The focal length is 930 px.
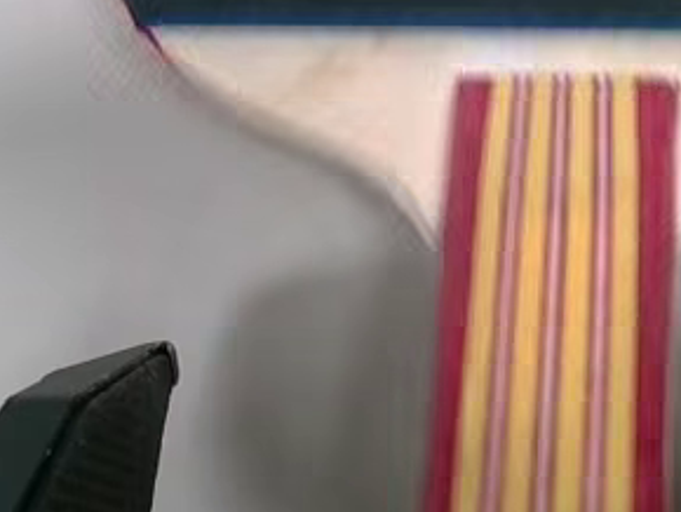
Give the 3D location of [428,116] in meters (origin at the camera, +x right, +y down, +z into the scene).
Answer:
(0.011, -0.017, 0.116)

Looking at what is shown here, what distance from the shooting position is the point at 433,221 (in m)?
0.112

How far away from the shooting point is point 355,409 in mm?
112

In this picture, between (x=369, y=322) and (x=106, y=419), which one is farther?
(x=369, y=322)

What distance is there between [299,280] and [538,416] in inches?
1.57

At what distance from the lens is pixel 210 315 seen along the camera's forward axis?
0.120 m

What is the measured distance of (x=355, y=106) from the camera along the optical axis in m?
0.118

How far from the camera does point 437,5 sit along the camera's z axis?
0.121 m

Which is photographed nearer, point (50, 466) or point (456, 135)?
point (50, 466)

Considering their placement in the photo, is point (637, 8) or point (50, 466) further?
point (637, 8)

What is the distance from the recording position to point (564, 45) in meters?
0.116

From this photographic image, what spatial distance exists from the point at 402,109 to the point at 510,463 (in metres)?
0.048

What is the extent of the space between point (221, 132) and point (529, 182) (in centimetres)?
4.7

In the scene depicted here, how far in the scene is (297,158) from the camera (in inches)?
4.92

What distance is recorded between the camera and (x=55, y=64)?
0.138 meters

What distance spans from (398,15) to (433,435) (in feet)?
0.189

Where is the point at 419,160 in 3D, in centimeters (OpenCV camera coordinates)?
(1.0, -1.2, 11.5)

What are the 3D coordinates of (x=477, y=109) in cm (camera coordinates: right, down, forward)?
(1.6, -1.7, 10.5)

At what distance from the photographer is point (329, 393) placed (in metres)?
0.113

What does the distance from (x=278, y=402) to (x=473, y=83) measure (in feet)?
0.146
